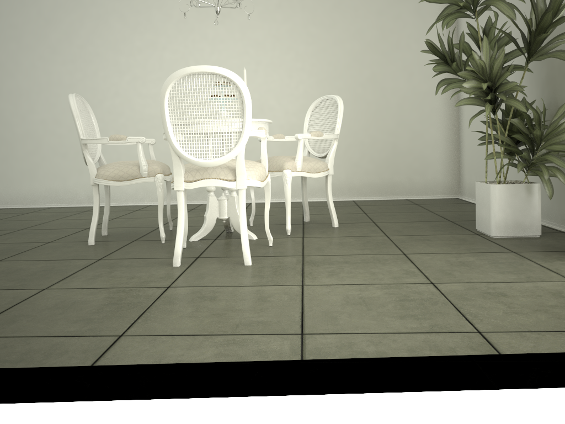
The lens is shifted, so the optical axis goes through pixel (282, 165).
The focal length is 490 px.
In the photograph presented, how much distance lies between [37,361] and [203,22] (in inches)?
192

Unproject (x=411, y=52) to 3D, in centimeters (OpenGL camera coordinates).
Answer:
(151, 132, -568)

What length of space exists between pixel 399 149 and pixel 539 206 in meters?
2.60

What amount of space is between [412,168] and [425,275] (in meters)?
3.53

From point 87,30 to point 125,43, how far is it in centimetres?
49

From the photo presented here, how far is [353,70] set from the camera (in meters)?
5.71

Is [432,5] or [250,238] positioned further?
[432,5]

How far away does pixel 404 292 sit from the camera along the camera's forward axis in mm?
2067

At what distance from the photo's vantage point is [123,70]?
5.83m

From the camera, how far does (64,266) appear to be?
8.90 feet

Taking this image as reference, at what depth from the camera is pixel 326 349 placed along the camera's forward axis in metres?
1.50

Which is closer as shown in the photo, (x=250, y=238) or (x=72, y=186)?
(x=250, y=238)

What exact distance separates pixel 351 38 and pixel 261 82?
1166 millimetres

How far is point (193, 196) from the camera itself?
5849mm

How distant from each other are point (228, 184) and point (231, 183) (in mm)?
16

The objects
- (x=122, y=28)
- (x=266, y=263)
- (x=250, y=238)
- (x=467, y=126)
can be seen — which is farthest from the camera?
(x=122, y=28)

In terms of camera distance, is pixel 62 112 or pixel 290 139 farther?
pixel 62 112

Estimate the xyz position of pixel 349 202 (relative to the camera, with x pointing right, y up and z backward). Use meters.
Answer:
(0.76, -0.42, -5.50)

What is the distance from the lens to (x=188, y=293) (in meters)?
2.13

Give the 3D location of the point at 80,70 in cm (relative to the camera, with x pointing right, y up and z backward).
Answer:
(-243, 115, -586)

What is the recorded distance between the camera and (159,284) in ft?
7.56

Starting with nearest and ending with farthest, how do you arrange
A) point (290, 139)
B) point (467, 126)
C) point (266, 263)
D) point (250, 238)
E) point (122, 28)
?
1. point (266, 263)
2. point (250, 238)
3. point (290, 139)
4. point (467, 126)
5. point (122, 28)

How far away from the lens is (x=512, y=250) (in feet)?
9.22
